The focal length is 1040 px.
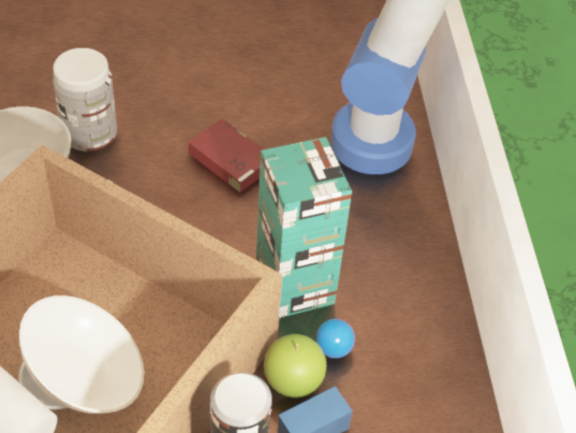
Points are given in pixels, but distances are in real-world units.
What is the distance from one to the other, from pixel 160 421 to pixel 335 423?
193mm

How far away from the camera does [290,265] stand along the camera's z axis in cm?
105.2

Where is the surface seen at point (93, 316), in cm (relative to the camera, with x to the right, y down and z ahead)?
(-19.5, 10.0, 105.2)

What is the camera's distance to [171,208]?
1209 millimetres

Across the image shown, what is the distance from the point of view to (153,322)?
1106mm

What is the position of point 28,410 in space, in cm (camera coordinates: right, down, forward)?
(-22.1, 16.5, 89.3)

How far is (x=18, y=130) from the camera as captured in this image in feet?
4.088

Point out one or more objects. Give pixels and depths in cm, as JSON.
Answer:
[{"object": "box", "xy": [303, 221], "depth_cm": 100.3}, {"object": "can", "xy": [239, 430], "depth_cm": 89.9}, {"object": "bowl", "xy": [12, 141], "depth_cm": 124.6}, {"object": "block", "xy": [314, 421], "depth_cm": 100.5}]

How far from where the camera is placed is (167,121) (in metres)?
1.297

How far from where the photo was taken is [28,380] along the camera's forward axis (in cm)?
103.9

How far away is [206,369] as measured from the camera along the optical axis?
939 millimetres

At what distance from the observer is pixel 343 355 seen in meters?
1.077

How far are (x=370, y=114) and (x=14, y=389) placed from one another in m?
0.524
